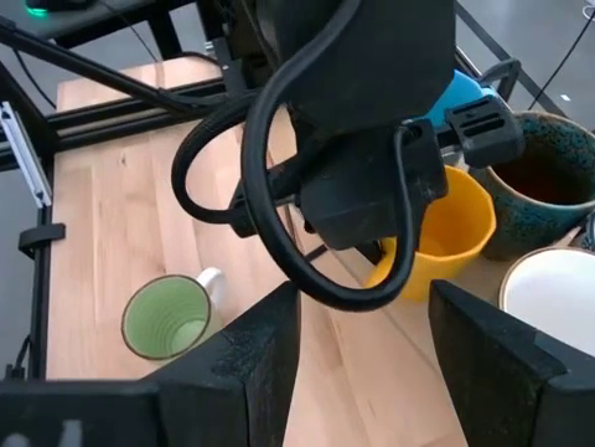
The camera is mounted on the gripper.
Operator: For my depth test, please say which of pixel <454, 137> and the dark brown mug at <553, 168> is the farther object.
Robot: dark brown mug at <553, 168>
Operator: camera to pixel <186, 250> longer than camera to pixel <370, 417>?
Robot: Yes
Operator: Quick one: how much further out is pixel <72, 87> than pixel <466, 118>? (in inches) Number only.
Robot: 22.3
